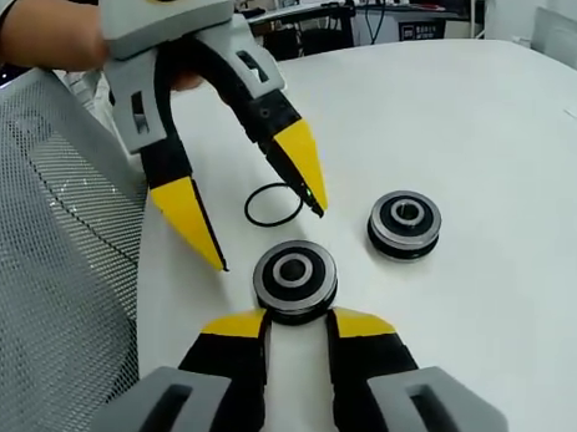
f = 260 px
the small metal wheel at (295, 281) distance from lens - 5 in
